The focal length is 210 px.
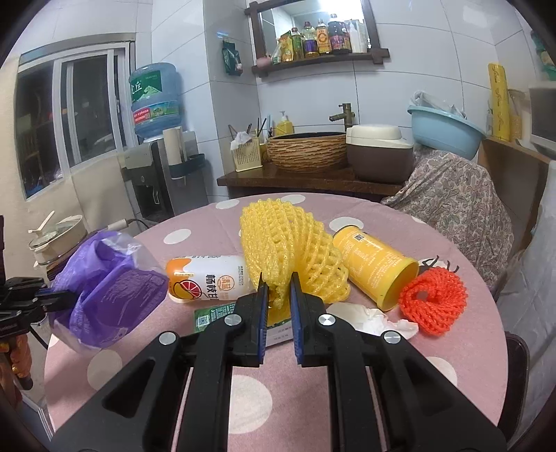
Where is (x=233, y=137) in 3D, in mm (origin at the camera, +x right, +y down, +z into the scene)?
(-226, -433, 995)

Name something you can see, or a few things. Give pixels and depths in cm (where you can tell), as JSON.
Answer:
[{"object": "dark window", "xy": [70, 115]}, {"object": "wooden counter", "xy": [306, 181], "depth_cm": 75.4}]

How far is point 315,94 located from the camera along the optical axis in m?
0.99

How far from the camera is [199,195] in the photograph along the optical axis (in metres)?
1.08

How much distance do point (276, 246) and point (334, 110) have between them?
1104 mm

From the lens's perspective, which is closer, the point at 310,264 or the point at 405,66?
the point at 310,264

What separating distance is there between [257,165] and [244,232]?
0.93 metres

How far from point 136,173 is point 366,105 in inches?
48.16

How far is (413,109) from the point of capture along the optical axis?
23.51 inches

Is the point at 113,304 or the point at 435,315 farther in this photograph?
the point at 435,315

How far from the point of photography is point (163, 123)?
2.762 feet

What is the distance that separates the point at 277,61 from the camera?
897mm

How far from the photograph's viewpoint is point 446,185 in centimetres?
51.5

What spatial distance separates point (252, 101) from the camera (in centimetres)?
109.8

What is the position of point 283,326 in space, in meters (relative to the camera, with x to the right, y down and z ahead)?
(0.005, 0.101, 0.195)

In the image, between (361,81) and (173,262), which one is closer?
(173,262)

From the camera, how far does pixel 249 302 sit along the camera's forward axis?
0.302ft

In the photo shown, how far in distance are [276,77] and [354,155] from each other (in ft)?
2.57
